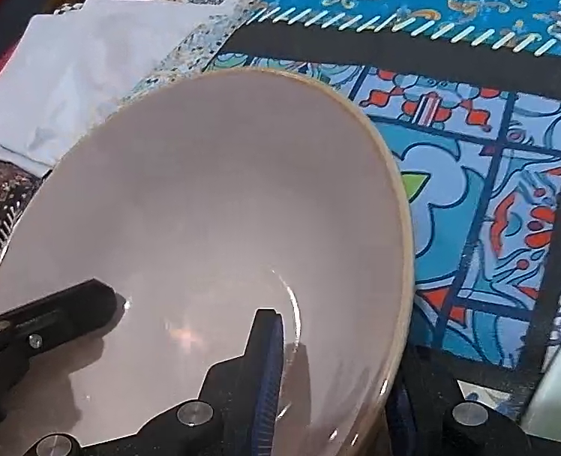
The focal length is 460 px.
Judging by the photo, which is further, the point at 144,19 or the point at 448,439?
the point at 144,19

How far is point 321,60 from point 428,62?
2.08 inches

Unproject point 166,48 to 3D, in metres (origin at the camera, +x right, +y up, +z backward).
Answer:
(-0.134, 0.204, -0.495)

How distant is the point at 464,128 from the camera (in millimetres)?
168

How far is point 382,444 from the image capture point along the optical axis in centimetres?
12.5

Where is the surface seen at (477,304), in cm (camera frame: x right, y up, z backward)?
(6.1, -2.4, -13.3)

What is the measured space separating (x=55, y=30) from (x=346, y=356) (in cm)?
70.0

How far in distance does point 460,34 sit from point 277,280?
14.4cm

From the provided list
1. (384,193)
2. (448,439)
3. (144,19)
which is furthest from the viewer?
(144,19)

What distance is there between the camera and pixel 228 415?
0.08 meters

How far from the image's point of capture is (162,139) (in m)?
0.17

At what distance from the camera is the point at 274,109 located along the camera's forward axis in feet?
0.46

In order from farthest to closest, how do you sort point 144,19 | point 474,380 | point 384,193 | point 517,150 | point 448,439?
point 144,19 → point 517,150 → point 474,380 → point 384,193 → point 448,439

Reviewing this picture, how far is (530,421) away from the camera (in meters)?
0.09

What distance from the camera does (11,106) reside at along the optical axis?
0.58 m

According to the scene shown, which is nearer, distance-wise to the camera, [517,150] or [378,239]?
[378,239]

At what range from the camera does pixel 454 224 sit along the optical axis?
150 millimetres

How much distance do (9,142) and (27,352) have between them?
1.734ft

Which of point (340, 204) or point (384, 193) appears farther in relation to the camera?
point (340, 204)

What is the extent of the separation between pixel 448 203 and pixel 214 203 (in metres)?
0.08

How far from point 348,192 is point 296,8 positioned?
16.7cm

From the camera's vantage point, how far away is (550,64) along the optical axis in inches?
6.53

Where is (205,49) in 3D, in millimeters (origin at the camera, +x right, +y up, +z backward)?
(-61, 139, -343)
